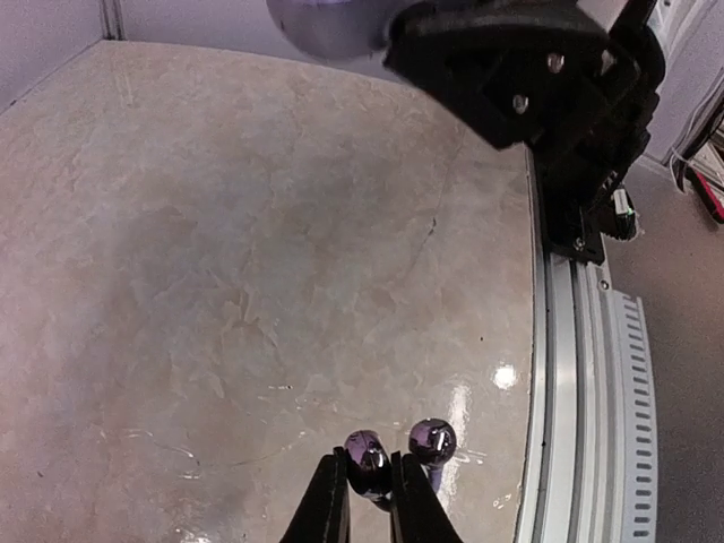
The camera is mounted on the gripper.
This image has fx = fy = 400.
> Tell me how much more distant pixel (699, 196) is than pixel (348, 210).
14.8 cm
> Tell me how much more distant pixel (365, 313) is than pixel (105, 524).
11.4 cm
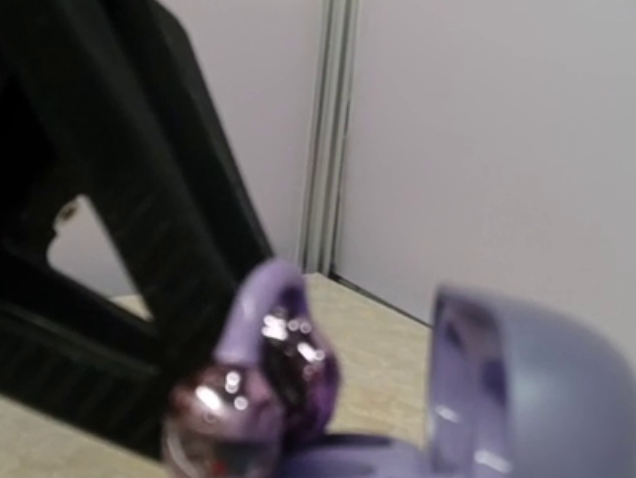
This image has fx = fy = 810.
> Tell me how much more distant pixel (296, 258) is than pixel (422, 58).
15.9 cm
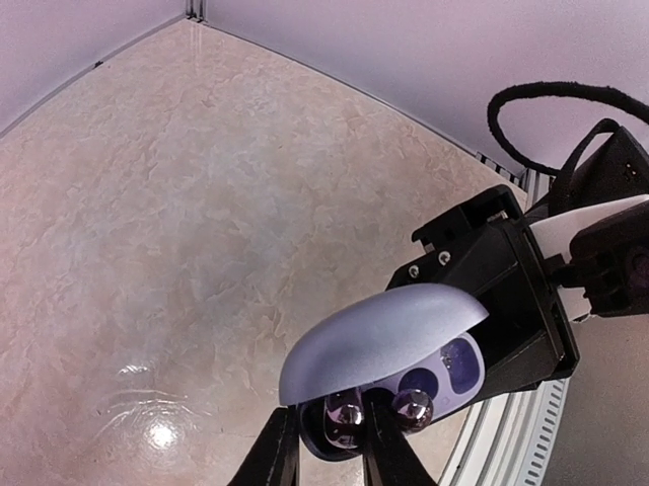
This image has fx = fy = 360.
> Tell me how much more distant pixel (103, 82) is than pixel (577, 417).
11.9 cm
